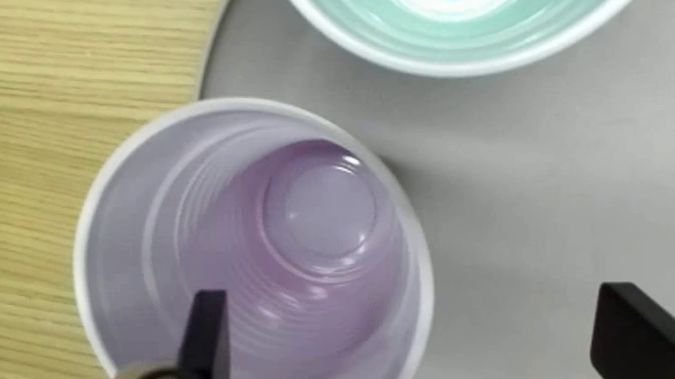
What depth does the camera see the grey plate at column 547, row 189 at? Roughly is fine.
About 273 mm from the camera.
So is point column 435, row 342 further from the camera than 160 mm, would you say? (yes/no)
yes
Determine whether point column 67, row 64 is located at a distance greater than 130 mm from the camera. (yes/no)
yes
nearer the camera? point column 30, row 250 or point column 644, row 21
Point column 644, row 21 is in front.
